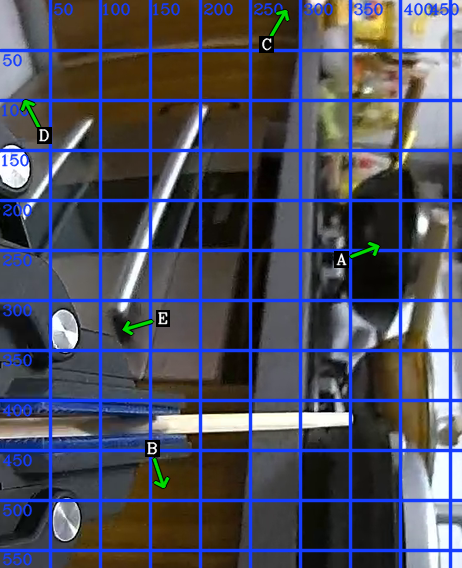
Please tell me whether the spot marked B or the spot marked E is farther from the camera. The spot marked E
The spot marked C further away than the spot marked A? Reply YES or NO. YES
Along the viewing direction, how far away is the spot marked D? Approximately 122.1 centimetres
